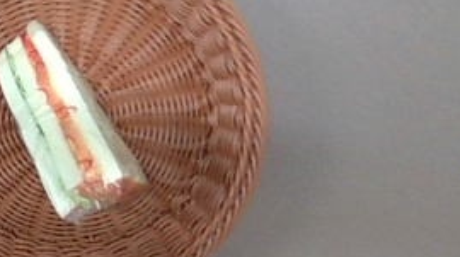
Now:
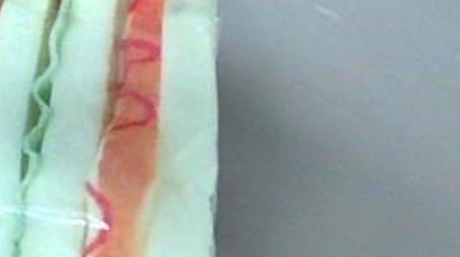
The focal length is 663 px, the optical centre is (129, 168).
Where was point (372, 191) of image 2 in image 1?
[375, 74]
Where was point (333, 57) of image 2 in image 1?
out of view
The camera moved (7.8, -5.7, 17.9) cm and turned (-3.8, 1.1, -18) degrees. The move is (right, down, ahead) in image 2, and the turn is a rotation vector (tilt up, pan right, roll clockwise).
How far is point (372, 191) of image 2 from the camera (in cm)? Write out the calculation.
Same point in image 1: (375, 74)
Lens distortion: small
With the camera's turn undone = (375, 74) rotated by (3.8, -1.1, 18) degrees = (386, 109)
Disparity in y = 109 - 191 = -82 px
Pixels from centre = 109 - 168 = -59 px
Depth = (focal length * move down - pixels from centre * move ahead) / disparity = (663 * (-5.7) - (-59) * 17.9) / (-82) = (-3779.1 - (-1056.1)) / (-82) = -2723 / (-82) = 33.2 cm
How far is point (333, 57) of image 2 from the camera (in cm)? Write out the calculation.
Same point in image 1: out of view, so can't triangulate
Estimated depth ~ 31.8 cm
